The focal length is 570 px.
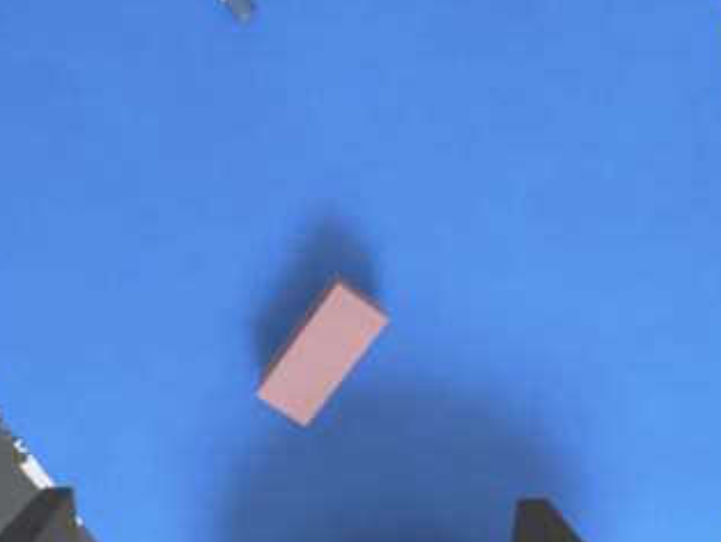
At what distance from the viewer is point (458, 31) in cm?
24.2

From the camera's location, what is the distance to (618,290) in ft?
0.882

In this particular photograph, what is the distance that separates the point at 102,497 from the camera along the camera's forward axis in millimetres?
261

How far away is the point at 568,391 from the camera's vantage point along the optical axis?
0.276 metres

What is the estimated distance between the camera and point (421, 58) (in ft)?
0.794

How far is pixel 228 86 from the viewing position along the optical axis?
23.5 centimetres

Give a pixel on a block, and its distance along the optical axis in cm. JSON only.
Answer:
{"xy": [320, 350], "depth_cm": 23.7}

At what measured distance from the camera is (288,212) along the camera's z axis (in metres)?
0.246

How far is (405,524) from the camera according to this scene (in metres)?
0.281
